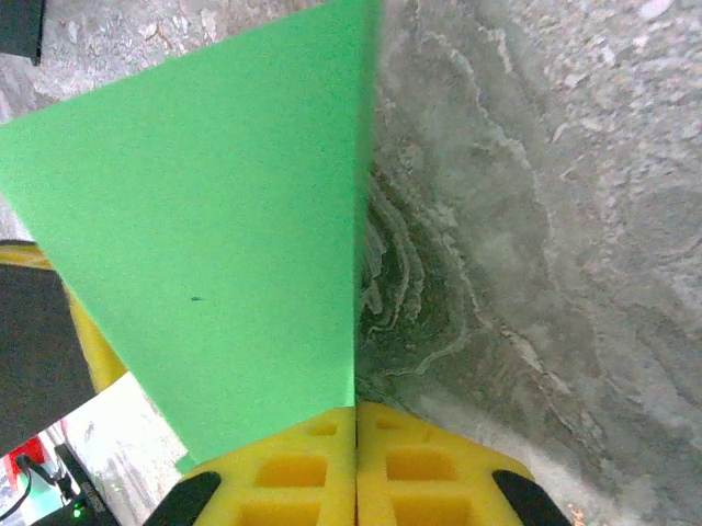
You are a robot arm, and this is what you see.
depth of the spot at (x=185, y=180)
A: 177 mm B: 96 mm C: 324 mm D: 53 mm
B
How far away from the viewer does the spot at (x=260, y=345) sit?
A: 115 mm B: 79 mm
A
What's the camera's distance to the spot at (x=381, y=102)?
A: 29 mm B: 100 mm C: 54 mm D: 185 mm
B
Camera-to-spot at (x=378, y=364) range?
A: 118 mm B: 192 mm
A
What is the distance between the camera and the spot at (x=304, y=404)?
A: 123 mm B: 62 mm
A
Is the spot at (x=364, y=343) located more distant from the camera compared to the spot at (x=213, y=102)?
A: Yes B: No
A
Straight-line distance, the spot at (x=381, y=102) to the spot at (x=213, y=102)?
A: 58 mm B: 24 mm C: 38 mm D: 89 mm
C
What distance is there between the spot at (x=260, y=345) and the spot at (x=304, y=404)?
23 mm
